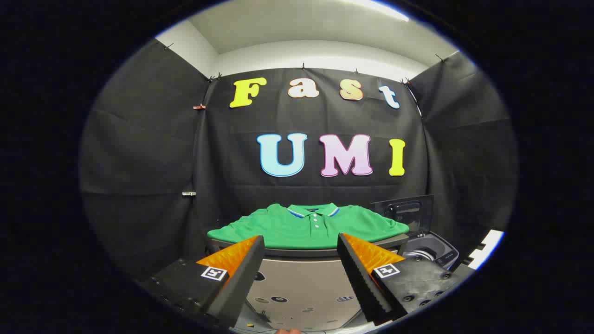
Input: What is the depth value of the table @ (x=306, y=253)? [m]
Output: Depth: 0.214 m.
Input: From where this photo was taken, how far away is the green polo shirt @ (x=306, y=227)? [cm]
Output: I'd say 30.8 cm.
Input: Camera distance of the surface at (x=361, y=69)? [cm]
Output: 97.1 cm or so.
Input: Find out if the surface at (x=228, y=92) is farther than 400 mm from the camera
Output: Yes.
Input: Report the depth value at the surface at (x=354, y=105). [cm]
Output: Depth: 96.3 cm.
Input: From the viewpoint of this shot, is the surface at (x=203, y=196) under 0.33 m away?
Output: No.
